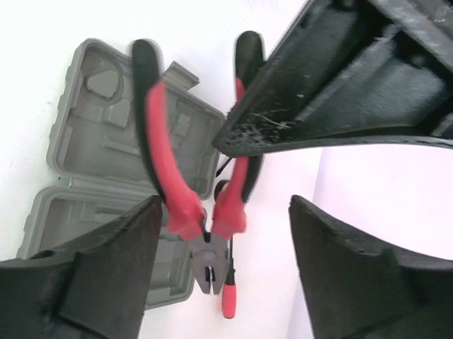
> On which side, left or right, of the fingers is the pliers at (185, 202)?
Left
